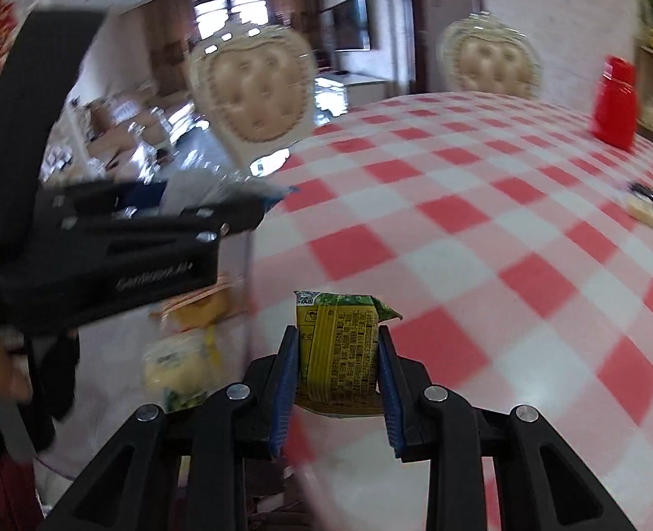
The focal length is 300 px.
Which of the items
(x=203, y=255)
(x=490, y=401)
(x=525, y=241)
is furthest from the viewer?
(x=525, y=241)

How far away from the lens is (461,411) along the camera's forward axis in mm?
66

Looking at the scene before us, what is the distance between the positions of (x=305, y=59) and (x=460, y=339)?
124.8 centimetres

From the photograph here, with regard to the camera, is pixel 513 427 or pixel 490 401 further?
pixel 490 401

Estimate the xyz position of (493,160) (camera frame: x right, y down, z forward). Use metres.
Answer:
(0.239, -0.150, 0.371)

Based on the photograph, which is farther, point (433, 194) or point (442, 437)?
point (433, 194)

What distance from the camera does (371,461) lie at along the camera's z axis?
0.422 ft

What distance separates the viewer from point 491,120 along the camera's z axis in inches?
20.93

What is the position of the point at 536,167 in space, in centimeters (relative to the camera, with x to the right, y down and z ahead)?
(30.8, -14.4, 35.2)

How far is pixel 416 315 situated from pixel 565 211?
0.792 ft

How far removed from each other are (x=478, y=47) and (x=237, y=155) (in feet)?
3.826

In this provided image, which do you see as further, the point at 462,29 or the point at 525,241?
the point at 462,29

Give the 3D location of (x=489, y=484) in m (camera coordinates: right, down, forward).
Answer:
(0.073, 0.101, 0.097)

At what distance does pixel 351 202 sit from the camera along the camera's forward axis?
1.018ft

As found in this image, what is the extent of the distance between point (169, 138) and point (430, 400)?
364.5 centimetres

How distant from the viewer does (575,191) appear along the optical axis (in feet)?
0.975

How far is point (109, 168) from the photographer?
5.525 feet

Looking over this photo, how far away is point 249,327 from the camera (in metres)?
0.205

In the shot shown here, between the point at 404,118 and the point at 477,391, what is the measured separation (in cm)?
54.7

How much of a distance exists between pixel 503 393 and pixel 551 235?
7.23 inches

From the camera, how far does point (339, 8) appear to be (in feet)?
9.863

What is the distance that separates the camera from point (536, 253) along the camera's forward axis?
22.2 cm

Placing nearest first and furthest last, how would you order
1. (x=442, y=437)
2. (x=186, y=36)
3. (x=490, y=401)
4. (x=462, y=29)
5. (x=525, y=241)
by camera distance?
(x=442, y=437) → (x=490, y=401) → (x=525, y=241) → (x=462, y=29) → (x=186, y=36)
